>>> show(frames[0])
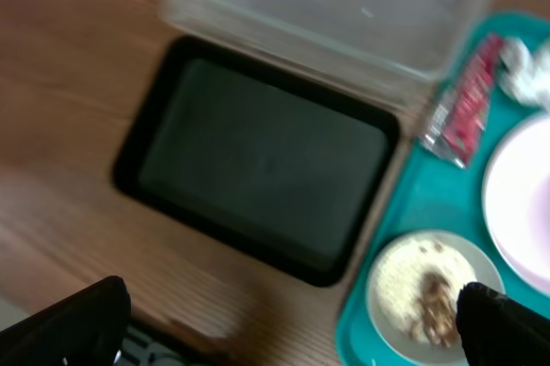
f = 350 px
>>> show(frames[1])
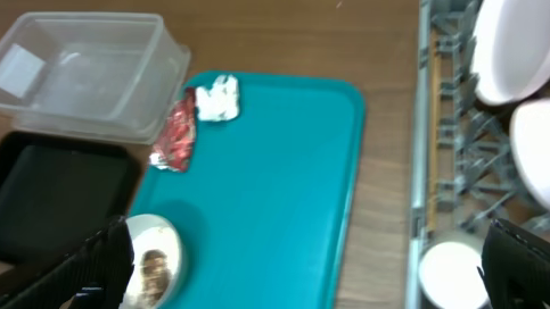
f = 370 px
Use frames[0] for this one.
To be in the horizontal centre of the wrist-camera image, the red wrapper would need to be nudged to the left.
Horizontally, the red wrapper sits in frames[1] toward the left.
